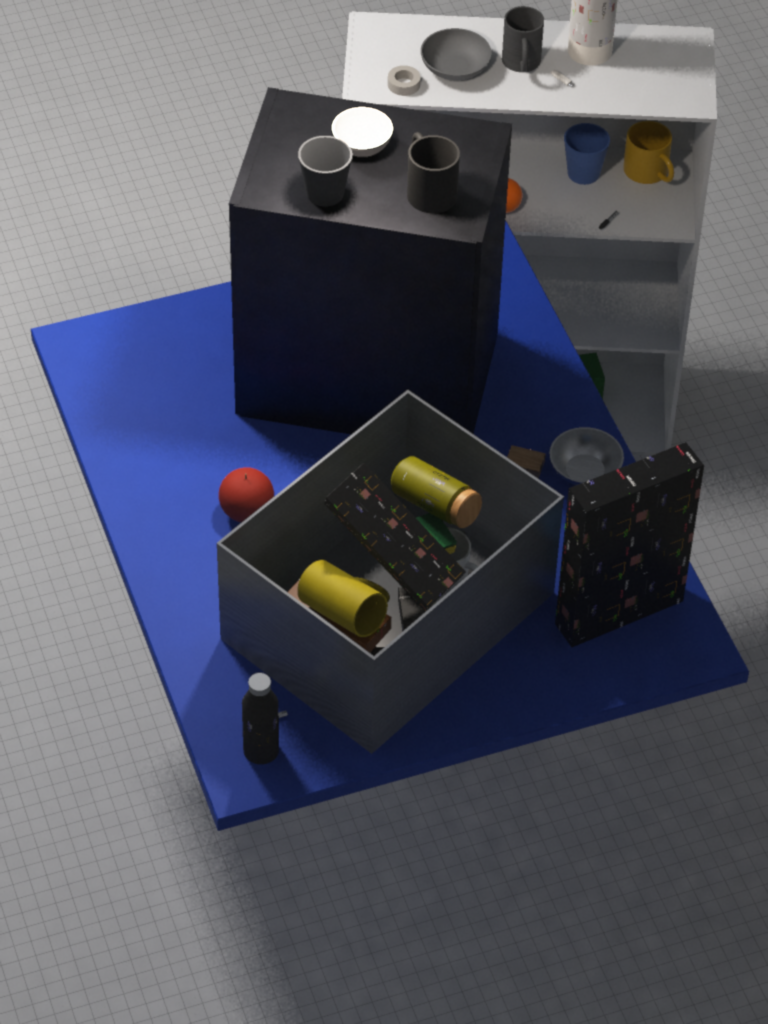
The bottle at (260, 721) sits 405 centimeters from the camera.
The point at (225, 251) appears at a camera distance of 588 centimeters.
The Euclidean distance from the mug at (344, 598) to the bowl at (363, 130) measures 72 centimeters.
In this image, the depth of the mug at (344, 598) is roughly 409 centimeters.
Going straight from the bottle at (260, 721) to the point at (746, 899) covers 121 centimeters.
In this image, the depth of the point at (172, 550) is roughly 438 centimeters.
